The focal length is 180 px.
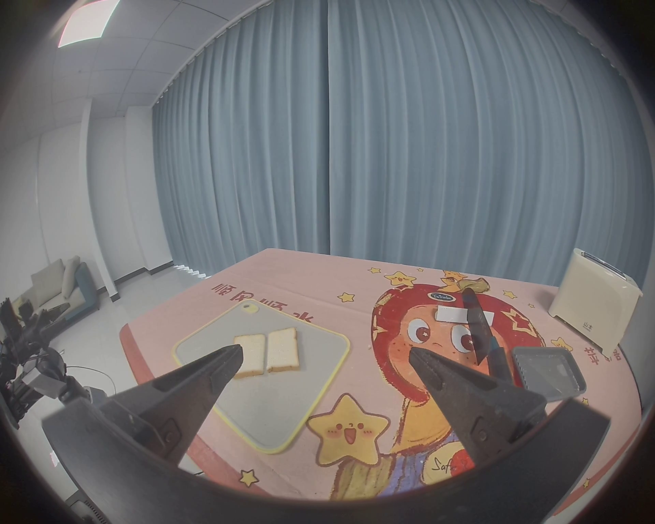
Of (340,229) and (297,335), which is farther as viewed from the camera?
(340,229)

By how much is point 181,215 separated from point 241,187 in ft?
4.395

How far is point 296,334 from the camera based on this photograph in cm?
27.2

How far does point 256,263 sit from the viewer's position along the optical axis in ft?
1.888

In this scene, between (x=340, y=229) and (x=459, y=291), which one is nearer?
(x=459, y=291)

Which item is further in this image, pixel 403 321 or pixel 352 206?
pixel 352 206

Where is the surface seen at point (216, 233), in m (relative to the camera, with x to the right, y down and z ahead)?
(-1.175, -0.306, 1.675)

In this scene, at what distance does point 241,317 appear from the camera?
12.49 inches

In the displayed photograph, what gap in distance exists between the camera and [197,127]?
127.0 centimetres

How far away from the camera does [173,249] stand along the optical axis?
2.396m

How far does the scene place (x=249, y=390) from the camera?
186mm

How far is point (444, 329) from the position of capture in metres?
0.271

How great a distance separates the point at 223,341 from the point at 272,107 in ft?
4.585

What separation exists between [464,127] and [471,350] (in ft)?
3.251

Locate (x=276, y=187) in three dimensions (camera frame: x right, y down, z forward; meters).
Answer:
(-0.362, -0.535, 1.187)

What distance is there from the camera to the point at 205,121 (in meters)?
1.208

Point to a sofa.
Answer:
(57,280)

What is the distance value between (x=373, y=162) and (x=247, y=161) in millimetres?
975
